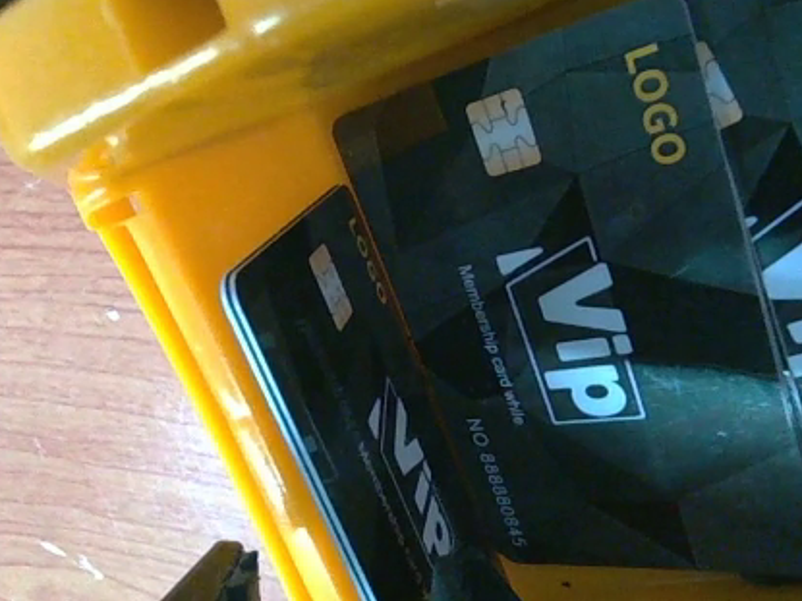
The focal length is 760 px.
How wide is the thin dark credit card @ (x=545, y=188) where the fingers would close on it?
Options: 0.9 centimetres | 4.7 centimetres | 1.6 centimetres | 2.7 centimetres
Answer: 4.7 centimetres
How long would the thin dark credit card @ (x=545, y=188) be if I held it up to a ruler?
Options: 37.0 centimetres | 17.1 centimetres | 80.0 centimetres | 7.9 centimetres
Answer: 7.9 centimetres
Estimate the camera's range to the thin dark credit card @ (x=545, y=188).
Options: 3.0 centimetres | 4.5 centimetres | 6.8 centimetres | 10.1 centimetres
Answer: 10.1 centimetres
